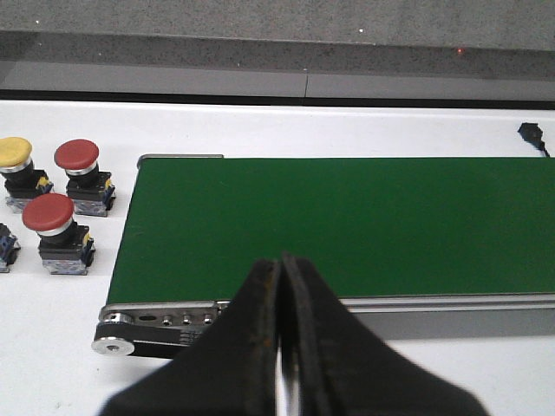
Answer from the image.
Would the red button located at (75,155) go between two walls 6 cm apart?
Yes
Where along the depth axis is the red button located at (75,155), counting from the camera? [centimeters]
Around 38.6 cm
Now find how far the yellow button located at (14,147) is from the red button located at (75,155). [centimeters]
Around 5.6 cm
